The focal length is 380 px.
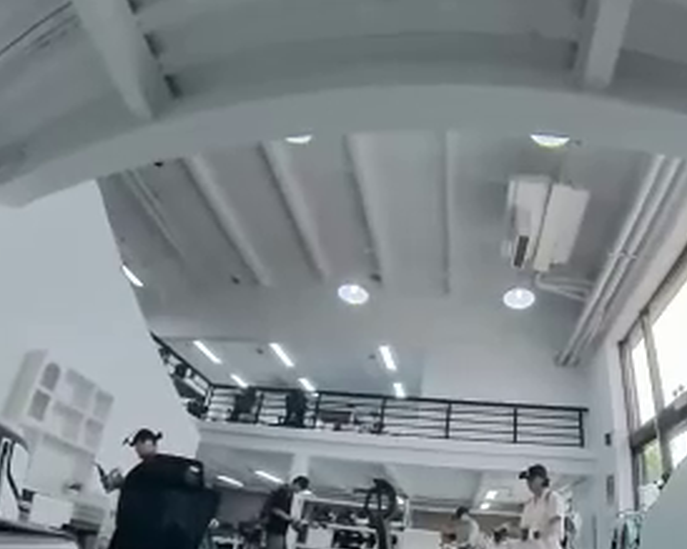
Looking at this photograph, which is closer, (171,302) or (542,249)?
(542,249)

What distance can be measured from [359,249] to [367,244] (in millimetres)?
215

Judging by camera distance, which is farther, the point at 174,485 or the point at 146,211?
the point at 146,211

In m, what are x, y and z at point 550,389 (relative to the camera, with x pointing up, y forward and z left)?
(-2.015, 6.104, -3.817)

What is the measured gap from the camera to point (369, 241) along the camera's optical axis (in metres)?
7.621

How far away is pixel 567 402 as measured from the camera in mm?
5850

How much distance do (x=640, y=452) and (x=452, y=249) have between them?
4.774 meters

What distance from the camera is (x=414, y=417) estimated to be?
6572mm

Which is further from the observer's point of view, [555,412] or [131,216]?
[131,216]

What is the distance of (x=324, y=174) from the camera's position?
6.802m

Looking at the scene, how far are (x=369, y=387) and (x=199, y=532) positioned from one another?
612.5cm

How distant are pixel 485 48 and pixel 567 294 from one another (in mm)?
5486

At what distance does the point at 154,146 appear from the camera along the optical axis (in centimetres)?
199.7

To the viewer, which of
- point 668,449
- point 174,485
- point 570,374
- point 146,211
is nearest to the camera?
point 174,485

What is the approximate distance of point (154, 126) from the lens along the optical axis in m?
1.912

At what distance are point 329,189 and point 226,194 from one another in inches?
75.76

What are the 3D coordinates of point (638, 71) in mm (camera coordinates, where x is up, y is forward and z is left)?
(969, 1314, -1150)

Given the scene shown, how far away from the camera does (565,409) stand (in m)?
5.756

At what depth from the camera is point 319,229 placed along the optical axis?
25.387 feet

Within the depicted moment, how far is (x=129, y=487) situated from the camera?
1.804 metres

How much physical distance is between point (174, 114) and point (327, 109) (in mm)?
778

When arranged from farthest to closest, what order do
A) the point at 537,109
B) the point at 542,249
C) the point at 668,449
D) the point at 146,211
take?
the point at 146,211 → the point at 542,249 → the point at 668,449 → the point at 537,109

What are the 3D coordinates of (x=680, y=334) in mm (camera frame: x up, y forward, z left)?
(-492, 3616, -4237)
